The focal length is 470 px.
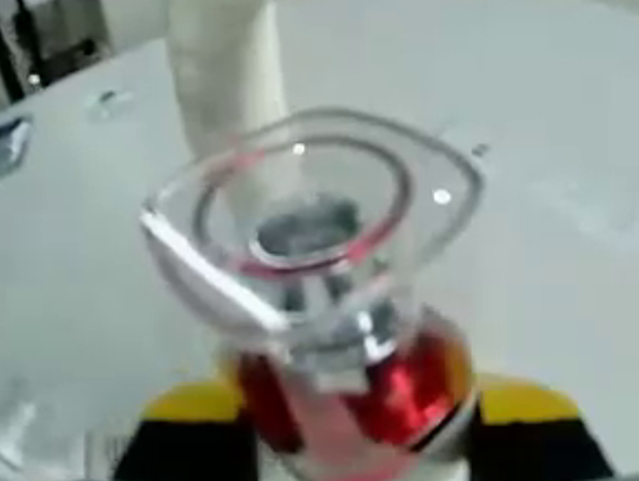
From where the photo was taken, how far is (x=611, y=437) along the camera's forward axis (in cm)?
17.9

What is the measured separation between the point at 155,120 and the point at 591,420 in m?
0.43

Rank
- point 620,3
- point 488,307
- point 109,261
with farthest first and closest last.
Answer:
point 620,3 → point 109,261 → point 488,307

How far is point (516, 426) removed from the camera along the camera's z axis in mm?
83

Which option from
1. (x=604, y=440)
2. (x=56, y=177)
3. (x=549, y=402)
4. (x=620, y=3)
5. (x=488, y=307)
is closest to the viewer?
(x=549, y=402)

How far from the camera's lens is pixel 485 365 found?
0.725 ft

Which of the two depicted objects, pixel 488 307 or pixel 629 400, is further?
pixel 488 307

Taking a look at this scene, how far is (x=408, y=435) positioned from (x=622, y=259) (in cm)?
24.9

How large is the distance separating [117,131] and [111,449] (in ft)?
1.07

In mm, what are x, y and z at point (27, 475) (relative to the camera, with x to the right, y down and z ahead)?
(-154, 128, 183)

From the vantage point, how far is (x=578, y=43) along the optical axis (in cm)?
49.2

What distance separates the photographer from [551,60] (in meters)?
0.45

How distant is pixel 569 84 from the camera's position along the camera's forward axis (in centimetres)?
41.3

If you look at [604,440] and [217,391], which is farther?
[604,440]

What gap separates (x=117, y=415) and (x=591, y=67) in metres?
0.56

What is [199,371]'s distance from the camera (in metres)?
0.23

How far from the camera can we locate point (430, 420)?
8.2 cm

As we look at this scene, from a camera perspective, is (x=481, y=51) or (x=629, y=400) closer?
(x=629, y=400)

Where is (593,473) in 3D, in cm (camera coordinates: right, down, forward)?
(4.6, 4.4, 6.4)

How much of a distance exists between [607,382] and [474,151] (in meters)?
0.21

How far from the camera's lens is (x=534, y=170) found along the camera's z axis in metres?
0.32

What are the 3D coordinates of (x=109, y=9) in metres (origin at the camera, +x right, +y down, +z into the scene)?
(-0.912, -0.921, 1.614)

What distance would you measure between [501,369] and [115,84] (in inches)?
19.59
